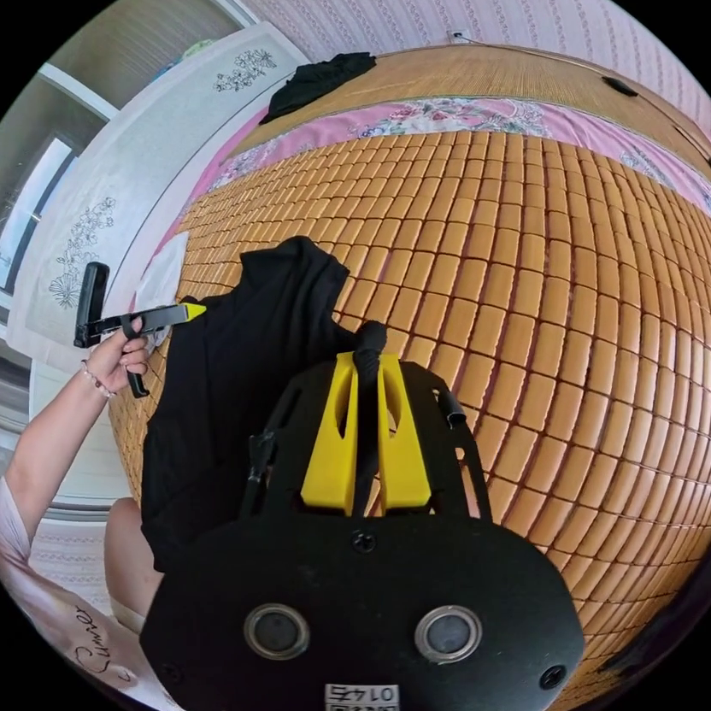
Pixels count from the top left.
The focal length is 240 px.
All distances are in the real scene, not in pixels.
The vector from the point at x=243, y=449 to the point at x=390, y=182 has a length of 0.363 m.
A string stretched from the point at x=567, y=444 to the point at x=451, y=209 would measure 0.235 m.
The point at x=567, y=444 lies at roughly 0.121 m from the camera.
